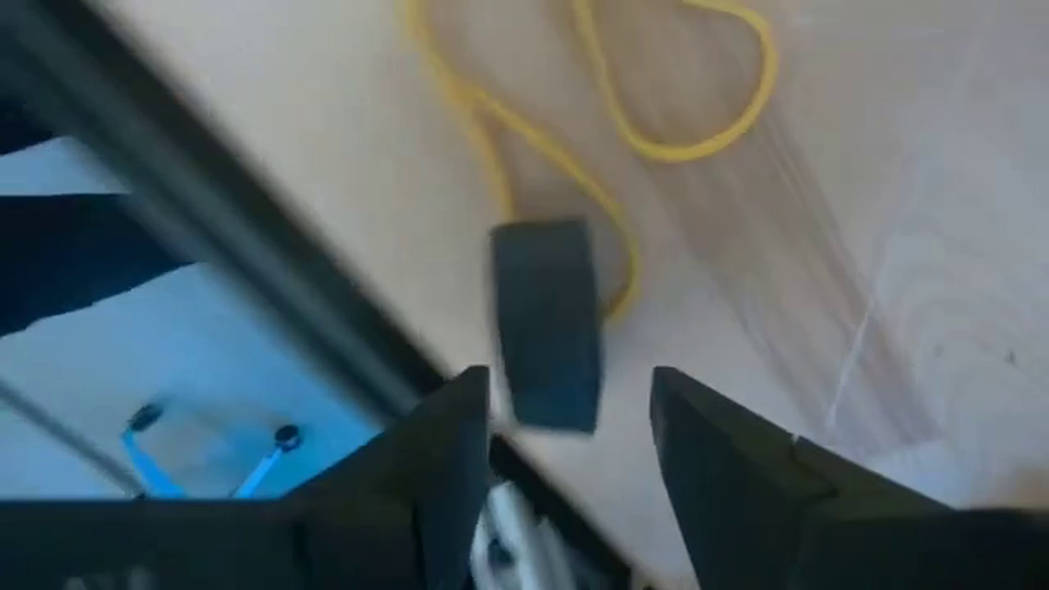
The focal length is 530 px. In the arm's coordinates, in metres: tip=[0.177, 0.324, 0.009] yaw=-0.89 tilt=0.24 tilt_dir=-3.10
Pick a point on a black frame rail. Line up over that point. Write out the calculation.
Black frame rail: pixel (246, 246)
Going straight down, the gripper lands at: (572, 378)
Offset right in the image ≈ -0.075 m
Offset up in the image ≈ 0.019 m
Image right, in the arm's axes = (cos(yaw), sin(yaw)) = (cos(-0.89), sin(-0.89)) = (0.629, -0.777)
Image up, in the arm's axes = (-sin(yaw), cos(yaw)) = (0.777, 0.629)
Move = offset right * image right + offset up * image up = -0.075 * (0.629, -0.777) + 0.019 * (0.777, 0.629) = (-0.032, 0.070) m
Goal = tip + move = (0.177, 0.324) + (-0.032, 0.070) = (0.145, 0.394) m
Length of the move = sqrt((-0.032)^2 + 0.070^2) = 0.077 m
Lined up before the move (within 0.02 m)? 0.077 >= 0.02, so no
